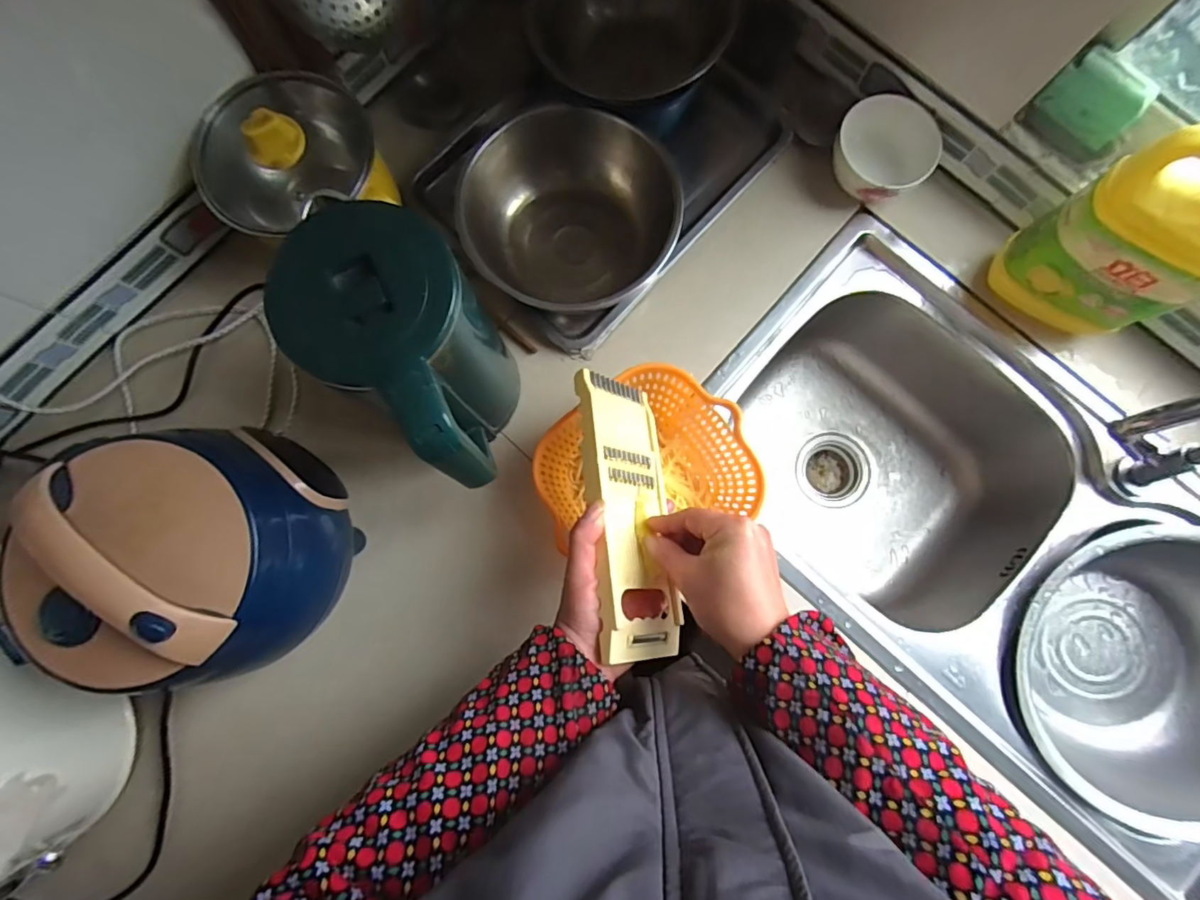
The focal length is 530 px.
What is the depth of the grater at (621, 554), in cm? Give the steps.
Edges: (615, 380), (641, 662)
Real size: about 24.2 cm
Apparent size = sqrt((641 - 615)^2 + (662 - 380)^2) = 283 px
Depth = focal length * real size / apparent size = 530 * 24.2 / 283 = 45.3 cm
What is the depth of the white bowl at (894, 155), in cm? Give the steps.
Edges: (883, 93), (883, 200)
Real size: about 12.0 cm
Apparent size = 200 - 93 = 107 px
Depth = focal length * real size / apparent size = 530 * 12.0 / 107 = 59.4 cm
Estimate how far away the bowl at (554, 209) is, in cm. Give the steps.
Edges: (454, 209), (683, 209)
Real size: about 23.8 cm
Apparent size = 683 - 454 = 229 px
Depth = focal length * real size / apparent size = 530 * 23.8 / 229 = 55.1 cm
